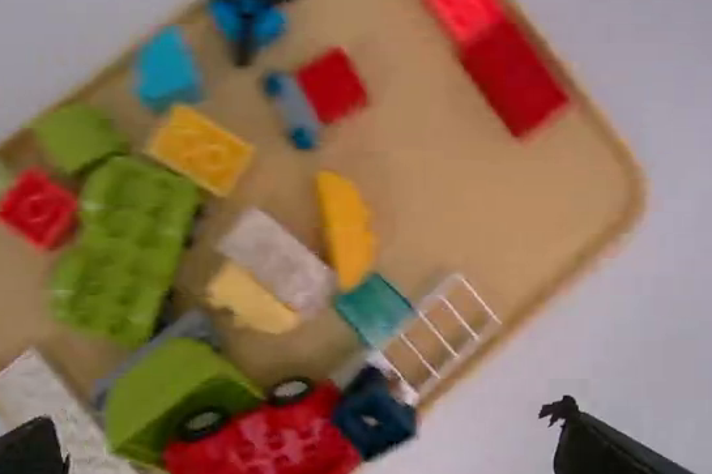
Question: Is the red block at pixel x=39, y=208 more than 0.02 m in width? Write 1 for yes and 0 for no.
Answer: 1

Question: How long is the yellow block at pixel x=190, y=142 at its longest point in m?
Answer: 0.049

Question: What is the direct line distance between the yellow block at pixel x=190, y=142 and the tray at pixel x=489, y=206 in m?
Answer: 0.182

